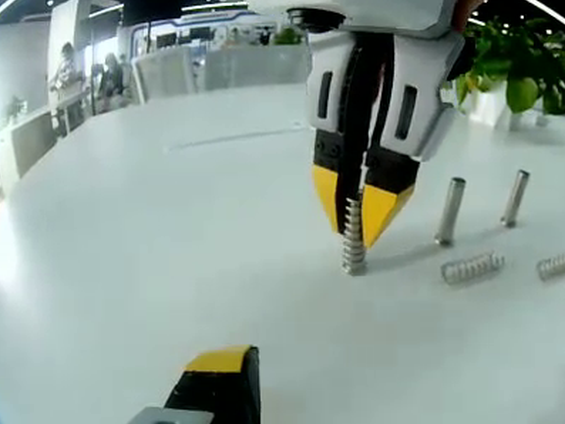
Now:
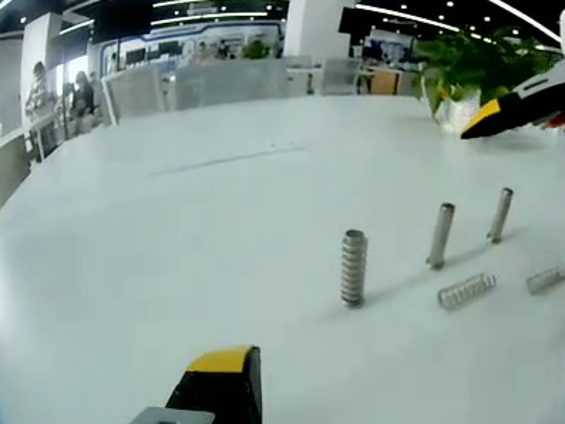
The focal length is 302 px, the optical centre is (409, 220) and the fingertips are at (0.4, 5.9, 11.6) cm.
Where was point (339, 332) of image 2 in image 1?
[341, 304]
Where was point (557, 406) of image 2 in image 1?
[556, 396]
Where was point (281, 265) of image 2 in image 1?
[290, 236]
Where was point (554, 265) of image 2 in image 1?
out of view
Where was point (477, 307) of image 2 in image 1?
[484, 286]
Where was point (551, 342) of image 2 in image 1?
[556, 328]
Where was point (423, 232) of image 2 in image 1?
[435, 211]
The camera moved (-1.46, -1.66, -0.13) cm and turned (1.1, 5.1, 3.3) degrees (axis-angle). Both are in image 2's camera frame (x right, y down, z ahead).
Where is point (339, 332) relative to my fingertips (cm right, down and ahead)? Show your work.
Same point in image 1: (341, 304)
Lens distortion: too large to triangulate
Depth by eye ~ 18.4 cm
Right of the camera ~ -4.6 cm
Down from the camera ~ 7.3 cm
Offset = (right, down, depth) - fingertips = (-4.6, 7.3, 18.4) - (0.4, 5.9, 11.6) = (-5.0, 1.4, 6.8) cm
Between the fingers? no
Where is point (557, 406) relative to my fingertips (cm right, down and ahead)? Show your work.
Same point in image 1: (556, 396)
Lens distortion: too large to triangulate
Depth by eye ~ 14.6 cm
Right of the camera ~ 9.3 cm
Down from the camera ~ 11.7 cm
Offset = (right, down, depth) - fingertips = (9.3, 11.7, 14.6) - (0.4, 5.9, 11.6) = (8.9, 5.8, 3.0) cm
Between the fingers? no
